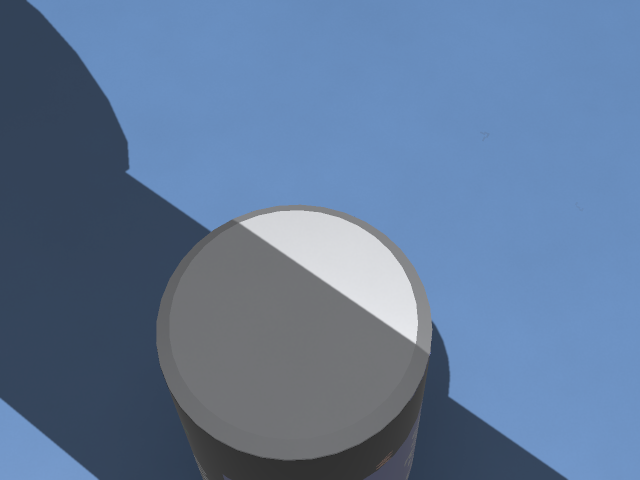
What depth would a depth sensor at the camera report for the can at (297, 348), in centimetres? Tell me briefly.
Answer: Around 31.3 centimeters.
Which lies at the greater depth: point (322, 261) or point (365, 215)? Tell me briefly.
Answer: Probably point (365, 215).
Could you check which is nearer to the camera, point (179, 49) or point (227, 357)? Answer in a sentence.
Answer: It looks like point (227, 357) is nearer.
